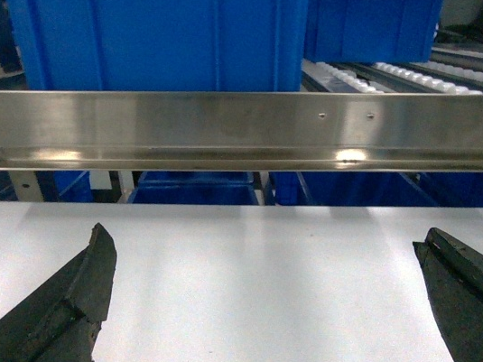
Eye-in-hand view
Query: In order to align with the large blue bin near column 157, row 15, should the arm translate left or right?
1) left
2) right
Result: 1
Query: Measured only along the gripper's pointing direction, how far away from the fingertips is the large blue bin near column 157, row 15?
1) 19 centimetres
2) 35 centimetres
Result: 2
